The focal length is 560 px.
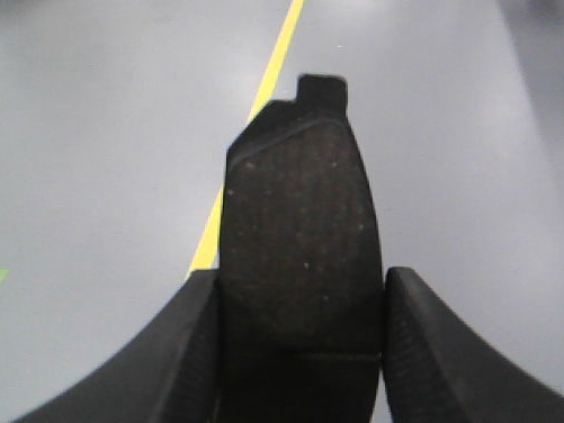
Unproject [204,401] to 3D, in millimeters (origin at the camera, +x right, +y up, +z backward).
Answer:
(-13, -33, -100)

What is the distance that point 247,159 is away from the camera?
13.6cm

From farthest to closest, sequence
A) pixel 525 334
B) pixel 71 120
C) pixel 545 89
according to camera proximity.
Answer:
pixel 545 89
pixel 71 120
pixel 525 334

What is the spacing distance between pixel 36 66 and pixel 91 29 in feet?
1.200

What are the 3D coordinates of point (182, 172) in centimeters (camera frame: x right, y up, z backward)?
(-30.8, 12.2, -174.2)

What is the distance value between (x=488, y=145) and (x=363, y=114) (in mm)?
445

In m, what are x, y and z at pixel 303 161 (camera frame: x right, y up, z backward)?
(0.005, 0.012, -0.136)

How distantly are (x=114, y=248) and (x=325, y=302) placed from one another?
146.5 cm

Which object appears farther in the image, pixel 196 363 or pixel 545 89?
pixel 545 89

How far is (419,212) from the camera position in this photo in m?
1.400

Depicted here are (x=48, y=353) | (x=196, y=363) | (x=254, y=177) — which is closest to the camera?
(x=196, y=363)

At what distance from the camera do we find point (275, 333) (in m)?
0.117

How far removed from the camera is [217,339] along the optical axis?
109 millimetres

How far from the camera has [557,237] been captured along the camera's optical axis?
153.8 centimetres

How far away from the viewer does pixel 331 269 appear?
4.96 inches

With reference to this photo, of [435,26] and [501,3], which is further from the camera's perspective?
[501,3]

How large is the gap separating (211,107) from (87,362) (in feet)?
3.441

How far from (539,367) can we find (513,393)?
44.10 inches

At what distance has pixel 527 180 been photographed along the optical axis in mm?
1718

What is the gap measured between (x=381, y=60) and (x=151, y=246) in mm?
1312

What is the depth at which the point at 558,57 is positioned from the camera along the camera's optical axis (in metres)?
2.306

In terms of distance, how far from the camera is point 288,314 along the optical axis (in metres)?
0.119

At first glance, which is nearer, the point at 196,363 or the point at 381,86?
the point at 196,363
